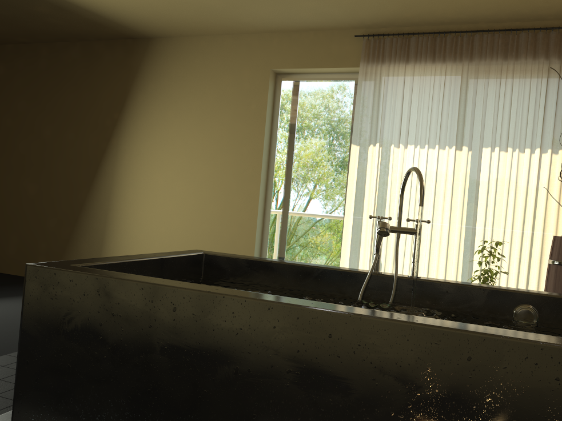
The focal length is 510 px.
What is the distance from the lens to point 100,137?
5.43 metres

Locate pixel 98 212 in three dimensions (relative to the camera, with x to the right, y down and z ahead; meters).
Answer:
(-1.95, 0.02, 5.41)

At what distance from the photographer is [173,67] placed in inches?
202

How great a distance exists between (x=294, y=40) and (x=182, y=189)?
5.92 feet

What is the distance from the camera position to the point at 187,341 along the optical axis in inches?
54.3

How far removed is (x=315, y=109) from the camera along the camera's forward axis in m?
4.79

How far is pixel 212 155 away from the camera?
4.96m

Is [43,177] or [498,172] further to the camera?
[43,177]

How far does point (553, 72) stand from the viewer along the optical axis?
3917 mm

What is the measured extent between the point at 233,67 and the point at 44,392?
390cm

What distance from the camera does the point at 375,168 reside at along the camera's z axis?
4.38m

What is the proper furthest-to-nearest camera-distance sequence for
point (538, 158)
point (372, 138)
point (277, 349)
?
point (372, 138), point (538, 158), point (277, 349)

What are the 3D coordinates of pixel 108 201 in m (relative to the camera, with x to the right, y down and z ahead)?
(-1.82, -0.09, 5.36)

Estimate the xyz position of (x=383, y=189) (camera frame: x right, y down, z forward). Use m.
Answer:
(0.88, -0.18, 4.35)

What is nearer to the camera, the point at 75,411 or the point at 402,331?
the point at 402,331

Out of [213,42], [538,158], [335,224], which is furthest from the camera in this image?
[213,42]

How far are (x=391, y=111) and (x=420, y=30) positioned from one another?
73 centimetres

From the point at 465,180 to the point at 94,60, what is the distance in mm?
4032

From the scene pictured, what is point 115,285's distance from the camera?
1.47 metres

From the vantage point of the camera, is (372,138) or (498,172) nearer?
(498,172)

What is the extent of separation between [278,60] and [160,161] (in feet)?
5.13

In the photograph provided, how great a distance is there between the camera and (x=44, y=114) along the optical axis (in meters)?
5.70

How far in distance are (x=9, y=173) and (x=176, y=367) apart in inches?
211
